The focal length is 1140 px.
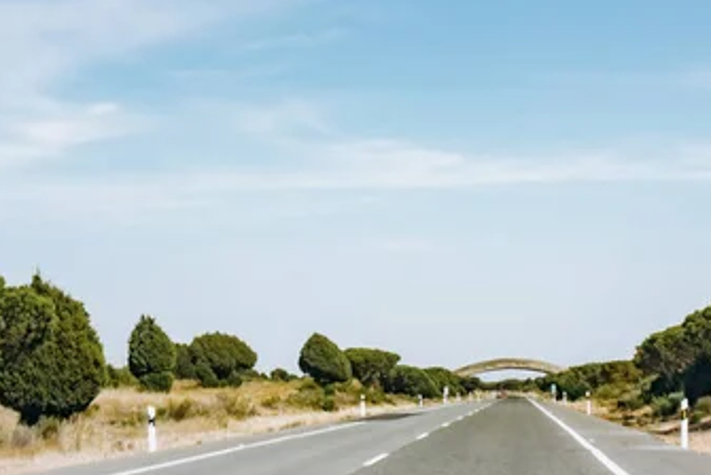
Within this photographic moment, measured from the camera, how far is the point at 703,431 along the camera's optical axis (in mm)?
44652

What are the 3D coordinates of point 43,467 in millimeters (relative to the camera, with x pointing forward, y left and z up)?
(22670, 6023, -4469)

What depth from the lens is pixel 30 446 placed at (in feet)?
93.9

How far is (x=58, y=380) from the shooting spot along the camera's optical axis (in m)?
33.7

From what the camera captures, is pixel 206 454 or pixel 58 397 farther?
pixel 58 397

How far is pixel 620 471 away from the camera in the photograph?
18.7 meters

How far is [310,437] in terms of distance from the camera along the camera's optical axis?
31.2 meters

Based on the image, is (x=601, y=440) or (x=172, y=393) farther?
(x=172, y=393)

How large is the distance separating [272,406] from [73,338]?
31660mm

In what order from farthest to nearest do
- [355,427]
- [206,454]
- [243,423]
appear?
[243,423] → [355,427] → [206,454]

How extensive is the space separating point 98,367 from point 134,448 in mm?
7126

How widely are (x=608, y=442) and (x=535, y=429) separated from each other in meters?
7.75

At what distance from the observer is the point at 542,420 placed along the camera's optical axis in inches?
1790

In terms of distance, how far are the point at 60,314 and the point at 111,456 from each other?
1017 cm

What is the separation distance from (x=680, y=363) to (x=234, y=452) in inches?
1823

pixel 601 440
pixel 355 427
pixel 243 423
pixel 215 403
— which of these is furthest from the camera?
pixel 215 403

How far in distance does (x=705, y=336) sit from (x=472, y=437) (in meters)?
26.6

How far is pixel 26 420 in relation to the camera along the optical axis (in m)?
34.5

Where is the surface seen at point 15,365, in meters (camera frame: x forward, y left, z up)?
(33.30, 9.60, -3.65)

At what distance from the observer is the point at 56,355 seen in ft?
111

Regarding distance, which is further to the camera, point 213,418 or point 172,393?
point 172,393

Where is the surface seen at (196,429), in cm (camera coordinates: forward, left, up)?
(4041, 553, -671)

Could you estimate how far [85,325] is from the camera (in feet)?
116
